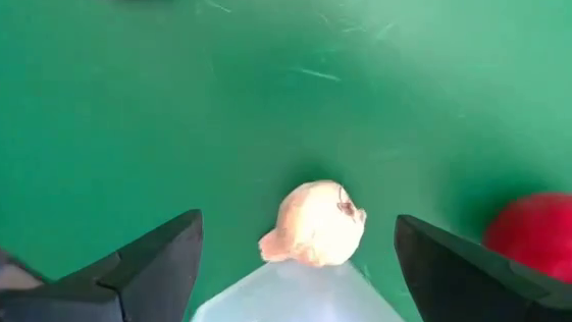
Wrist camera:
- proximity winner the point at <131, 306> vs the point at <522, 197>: the point at <131, 306>
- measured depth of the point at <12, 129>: 0.189 metres
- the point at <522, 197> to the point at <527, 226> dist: 0.038 metres
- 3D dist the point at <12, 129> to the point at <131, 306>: 0.192 metres
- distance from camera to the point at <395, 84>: 0.168 metres
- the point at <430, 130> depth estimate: 0.176 metres
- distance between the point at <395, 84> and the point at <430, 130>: 0.032 metres
